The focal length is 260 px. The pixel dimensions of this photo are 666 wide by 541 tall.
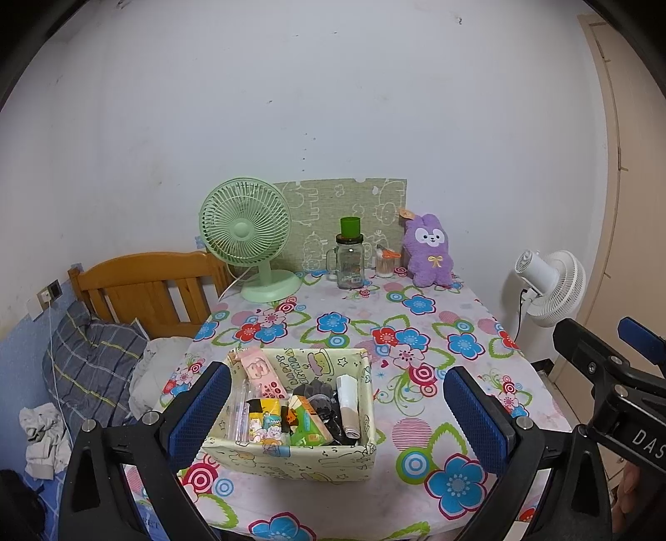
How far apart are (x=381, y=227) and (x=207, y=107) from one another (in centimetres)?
68.2

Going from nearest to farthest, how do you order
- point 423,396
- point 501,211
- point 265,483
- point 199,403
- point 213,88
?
1. point 199,403
2. point 265,483
3. point 423,396
4. point 213,88
5. point 501,211

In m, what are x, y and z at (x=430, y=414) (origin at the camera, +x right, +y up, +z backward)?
(0.144, -0.187, -0.337)

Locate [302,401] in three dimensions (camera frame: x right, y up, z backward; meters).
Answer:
(-0.041, -0.136, -0.293)

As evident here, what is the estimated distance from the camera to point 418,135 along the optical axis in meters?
0.634

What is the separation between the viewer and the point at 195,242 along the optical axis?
2.515 feet

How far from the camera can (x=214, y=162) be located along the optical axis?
652 mm

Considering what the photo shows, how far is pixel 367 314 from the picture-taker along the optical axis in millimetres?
592

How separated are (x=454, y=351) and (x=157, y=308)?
1024 mm

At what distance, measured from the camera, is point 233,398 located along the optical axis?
307mm

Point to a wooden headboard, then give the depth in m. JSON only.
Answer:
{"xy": [146, 287], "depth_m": 0.801}

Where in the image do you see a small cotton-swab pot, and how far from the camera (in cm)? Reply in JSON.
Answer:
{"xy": [385, 264], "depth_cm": 73.7}

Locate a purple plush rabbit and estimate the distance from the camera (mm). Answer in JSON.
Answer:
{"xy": [429, 254], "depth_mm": 676}

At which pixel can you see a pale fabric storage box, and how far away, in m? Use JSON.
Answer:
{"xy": [363, 458], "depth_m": 0.215}

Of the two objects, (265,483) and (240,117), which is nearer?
(265,483)

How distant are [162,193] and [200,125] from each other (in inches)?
10.30

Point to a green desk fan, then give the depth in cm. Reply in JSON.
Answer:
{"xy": [246, 233], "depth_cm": 52.9}

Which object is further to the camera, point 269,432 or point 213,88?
point 213,88

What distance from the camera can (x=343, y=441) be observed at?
0.913 feet

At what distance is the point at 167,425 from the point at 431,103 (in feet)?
2.856

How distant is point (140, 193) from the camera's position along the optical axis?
667 mm

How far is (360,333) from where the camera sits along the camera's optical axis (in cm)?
53.0
